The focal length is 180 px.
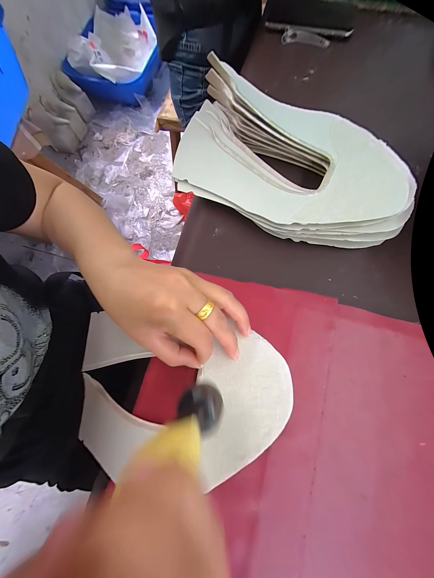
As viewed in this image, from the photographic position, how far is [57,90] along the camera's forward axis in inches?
42.43

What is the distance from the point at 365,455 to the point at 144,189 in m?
1.34

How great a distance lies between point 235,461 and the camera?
5.93 inches

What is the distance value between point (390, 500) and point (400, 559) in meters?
0.04

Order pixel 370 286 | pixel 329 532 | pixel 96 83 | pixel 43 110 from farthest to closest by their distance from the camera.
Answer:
pixel 96 83 > pixel 43 110 > pixel 370 286 > pixel 329 532

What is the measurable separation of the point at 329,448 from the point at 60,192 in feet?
1.35

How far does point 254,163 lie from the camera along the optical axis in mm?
227

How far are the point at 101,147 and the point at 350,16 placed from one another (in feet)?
4.53

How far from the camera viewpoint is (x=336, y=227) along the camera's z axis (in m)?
0.20

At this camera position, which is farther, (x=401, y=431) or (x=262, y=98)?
(x=262, y=98)

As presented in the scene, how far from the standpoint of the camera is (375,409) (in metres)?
0.17

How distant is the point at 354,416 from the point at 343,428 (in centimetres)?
1.4

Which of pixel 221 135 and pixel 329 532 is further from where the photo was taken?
pixel 221 135

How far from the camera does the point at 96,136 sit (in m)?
1.16

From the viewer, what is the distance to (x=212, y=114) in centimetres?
21.6

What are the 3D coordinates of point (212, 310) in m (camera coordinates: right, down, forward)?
(-0.003, 0.017, 0.147)

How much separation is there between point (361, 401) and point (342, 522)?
0.10 m

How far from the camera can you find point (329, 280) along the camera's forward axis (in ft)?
0.72

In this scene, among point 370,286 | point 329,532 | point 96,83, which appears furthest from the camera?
point 96,83

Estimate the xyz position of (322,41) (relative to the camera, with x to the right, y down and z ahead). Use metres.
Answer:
(0.174, -0.408, 0.301)

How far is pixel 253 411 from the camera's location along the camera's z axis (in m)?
0.17

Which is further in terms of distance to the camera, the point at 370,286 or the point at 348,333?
the point at 370,286

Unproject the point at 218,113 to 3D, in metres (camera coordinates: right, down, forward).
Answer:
(0.002, -0.210, 0.219)
